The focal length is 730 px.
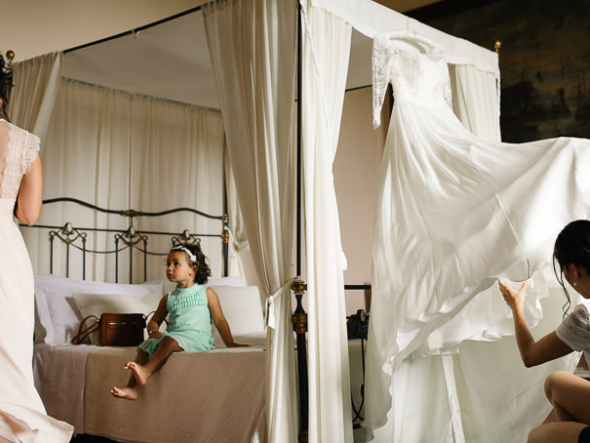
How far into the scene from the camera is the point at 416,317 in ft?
9.91

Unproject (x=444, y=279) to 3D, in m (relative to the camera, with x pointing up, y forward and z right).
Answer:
(-0.24, 3.04, 0.63)

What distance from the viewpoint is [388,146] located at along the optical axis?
3.47 meters

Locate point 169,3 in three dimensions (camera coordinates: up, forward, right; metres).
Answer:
(1.82, 6.30, -1.05)

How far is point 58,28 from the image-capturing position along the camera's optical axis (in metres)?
5.51

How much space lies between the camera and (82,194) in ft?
17.4

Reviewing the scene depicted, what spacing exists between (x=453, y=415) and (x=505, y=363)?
35 cm

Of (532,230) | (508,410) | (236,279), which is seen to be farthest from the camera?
(236,279)

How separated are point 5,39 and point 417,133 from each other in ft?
10.7

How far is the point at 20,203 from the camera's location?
3092 mm

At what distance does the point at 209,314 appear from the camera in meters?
3.97

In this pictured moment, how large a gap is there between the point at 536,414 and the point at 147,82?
10.9ft

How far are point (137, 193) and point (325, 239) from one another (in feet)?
9.21

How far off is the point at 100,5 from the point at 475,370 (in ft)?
13.4

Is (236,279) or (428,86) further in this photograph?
(236,279)

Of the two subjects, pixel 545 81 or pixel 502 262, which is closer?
pixel 502 262

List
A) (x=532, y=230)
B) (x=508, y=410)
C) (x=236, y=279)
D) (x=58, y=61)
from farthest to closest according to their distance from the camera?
(x=236, y=279), (x=58, y=61), (x=508, y=410), (x=532, y=230)

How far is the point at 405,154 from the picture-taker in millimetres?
3384

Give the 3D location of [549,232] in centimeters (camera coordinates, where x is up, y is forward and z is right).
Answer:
(-4, 280, 99)

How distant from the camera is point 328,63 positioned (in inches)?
130

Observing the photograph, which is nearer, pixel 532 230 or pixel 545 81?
pixel 532 230

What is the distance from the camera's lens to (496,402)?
11.0 feet

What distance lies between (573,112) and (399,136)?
340 cm
